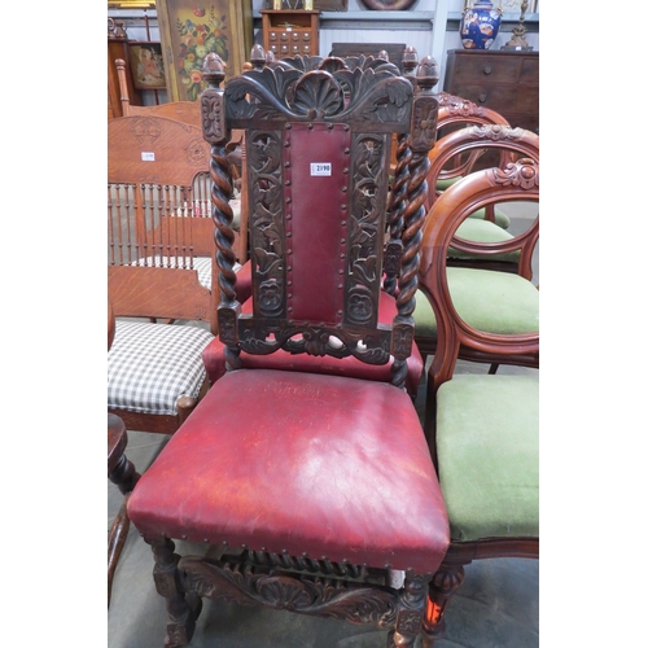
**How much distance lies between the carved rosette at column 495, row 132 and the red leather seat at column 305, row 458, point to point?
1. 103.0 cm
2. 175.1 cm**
1

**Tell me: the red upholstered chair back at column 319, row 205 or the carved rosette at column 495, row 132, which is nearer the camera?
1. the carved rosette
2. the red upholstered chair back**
2

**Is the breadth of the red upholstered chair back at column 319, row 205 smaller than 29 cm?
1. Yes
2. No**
2

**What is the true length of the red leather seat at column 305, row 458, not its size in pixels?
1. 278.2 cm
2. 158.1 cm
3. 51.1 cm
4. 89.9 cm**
3

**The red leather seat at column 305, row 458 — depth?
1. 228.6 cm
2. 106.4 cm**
2

